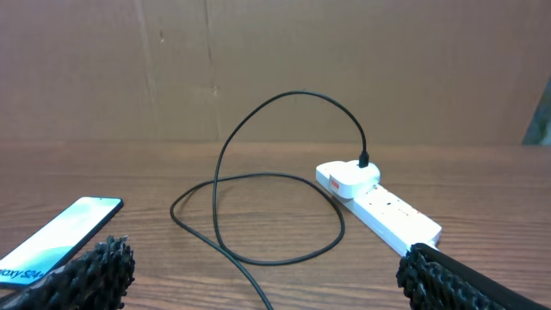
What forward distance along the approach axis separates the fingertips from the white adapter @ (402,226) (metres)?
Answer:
0.194 m
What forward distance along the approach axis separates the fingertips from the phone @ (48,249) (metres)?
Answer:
0.185 m
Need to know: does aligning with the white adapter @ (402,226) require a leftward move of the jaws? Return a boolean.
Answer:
false
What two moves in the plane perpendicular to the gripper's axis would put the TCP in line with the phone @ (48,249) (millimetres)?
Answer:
275 mm left and 175 mm down
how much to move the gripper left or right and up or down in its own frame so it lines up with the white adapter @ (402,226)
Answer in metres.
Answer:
0.153 m right and 0.145 m down
